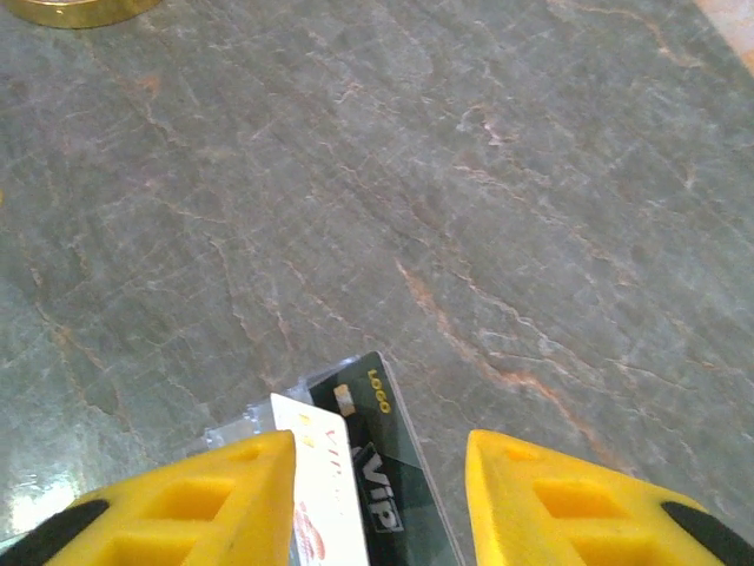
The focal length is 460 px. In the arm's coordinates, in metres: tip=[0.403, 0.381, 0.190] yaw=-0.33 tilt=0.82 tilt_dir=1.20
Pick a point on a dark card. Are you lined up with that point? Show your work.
Dark card: at (401, 466)
Spot straight below the gripper: (373, 452)
Offset right in the picture ≈ 0.009 m
Offset up in the picture ≈ -0.004 m
Picture right, in the arm's axes = (cos(yaw), sin(yaw)) = (cos(-0.33), sin(-0.33)) = (0.946, -0.324)
Picture up, in the arm's axes = (-sin(yaw), cos(yaw)) = (0.324, 0.946)
Move = offset right × picture right + offset up × picture up = 0.009 × (0.946, -0.324) + (-0.004) × (0.324, 0.946) = (0.007, -0.007) m
Target = tip + move = (0.403, 0.381) + (0.007, -0.007) = (0.410, 0.374) m
Distance to move = √(0.007² + (-0.007)²) = 0.010 m
Lined up (within 0.02 m)? 0.010 < 0.02, so yes
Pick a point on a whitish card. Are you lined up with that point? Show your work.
Whitish card: at (323, 494)
Spot straight below the gripper: (373, 452)
Offset right in the picture ≈ -0.017 m
Offset up in the picture ≈ -0.014 m
Picture right, in the arm's axes = (cos(yaw), sin(yaw)) = (cos(-0.33), sin(-0.33)) = (0.946, -0.324)
Picture up, in the arm's axes = (-sin(yaw), cos(yaw)) = (0.324, 0.946)
Move = offset right × picture right + offset up × picture up = -0.017 × (0.946, -0.324) + (-0.014) × (0.324, 0.946) = (-0.021, -0.008) m
Target = tip + move = (0.403, 0.381) + (-0.021, -0.008) = (0.382, 0.373) m
Distance to move = √((-0.021)² + (-0.008)²) = 0.022 m
Lined up (within 0.02 m)? 0.022 ≥ 0.02, so no
